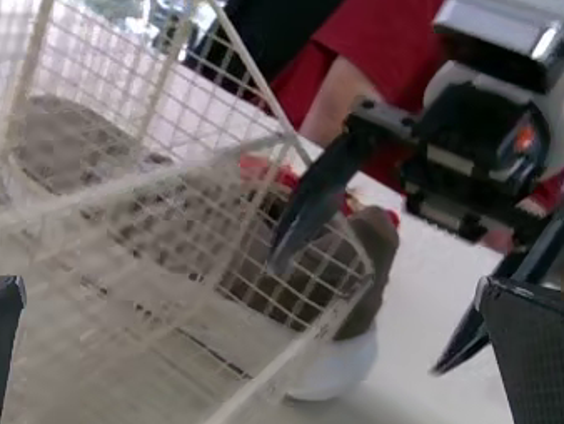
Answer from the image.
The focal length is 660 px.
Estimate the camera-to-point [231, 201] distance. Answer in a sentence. The distance between the lens and point [231, 201] is 32.1 centimetres.
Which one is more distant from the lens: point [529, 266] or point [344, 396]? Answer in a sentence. Of point [529, 266] and point [344, 396], the more distant from the viewpoint is point [344, 396].
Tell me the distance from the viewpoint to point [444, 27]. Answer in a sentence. In this image, the depth of point [444, 27] is roughly 24.9 centimetres.
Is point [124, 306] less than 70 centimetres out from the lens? Yes
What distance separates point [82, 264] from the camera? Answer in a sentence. From the viewpoint of this photo, point [82, 264] is 34.8 centimetres away.
